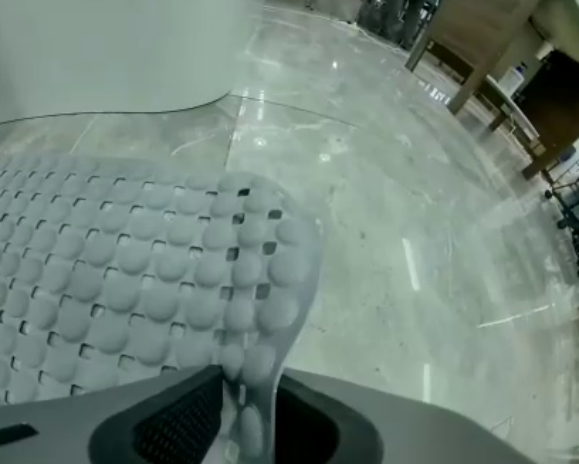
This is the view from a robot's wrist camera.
How far apart are point [361, 361] and point [156, 135] in real space, point to point?

The distance is about 0.275m.

Any idea how far point [71, 380] is from point [247, 166]?

They're about 0.219m apart.

distance from camera to point [98, 233]?

Approximately 0.118m.

